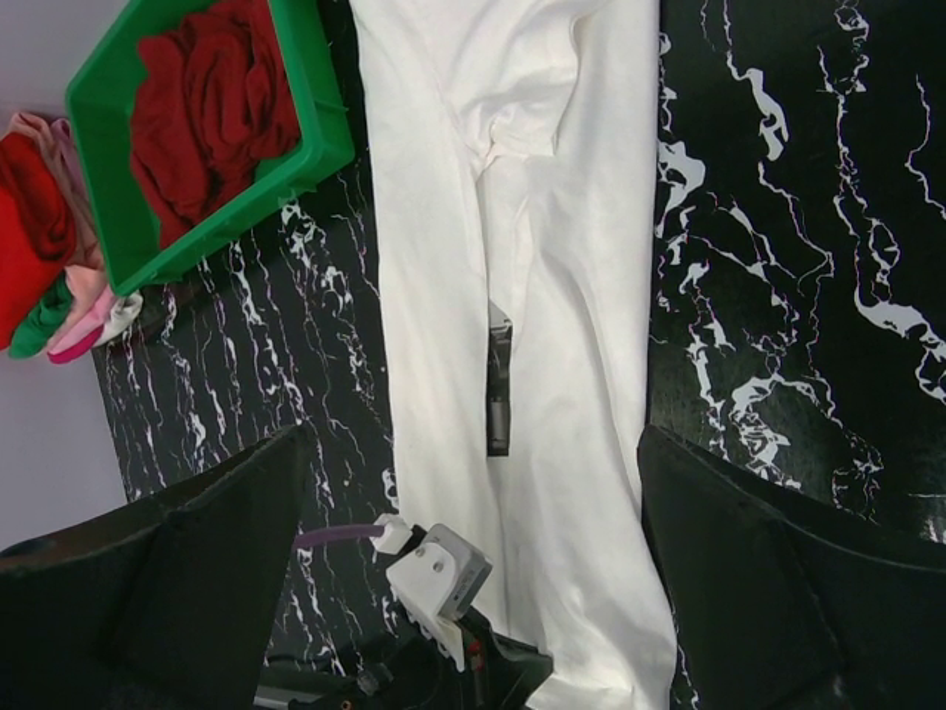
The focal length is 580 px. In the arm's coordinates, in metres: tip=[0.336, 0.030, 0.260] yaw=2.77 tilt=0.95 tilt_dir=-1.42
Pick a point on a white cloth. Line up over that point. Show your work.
White cloth: pixel (513, 122)
Where the gripper would land: (708, 360)
Gap right in the picture ≈ -0.129 m
Gap up in the picture ≈ 0.161 m
Picture right, in the arm's axes = (cos(yaw), sin(yaw)) = (cos(2.77), sin(2.77)) = (-0.932, 0.363)
Picture up, in the arm's axes = (-sin(yaw), cos(yaw)) = (-0.363, -0.932)
Move = gap right × picture right + gap up × picture up = -0.129 × (-0.932, 0.363) + 0.161 × (-0.363, -0.932) = (0.062, -0.197) m
New position = tip + move = (0.336, 0.030) + (0.062, -0.197) = (0.398, -0.167) m
Distance to move = √(0.062² + (-0.197)²) = 0.207 m
Lined up before the move (within 0.02 m)? 0.207 ≥ 0.02, so no
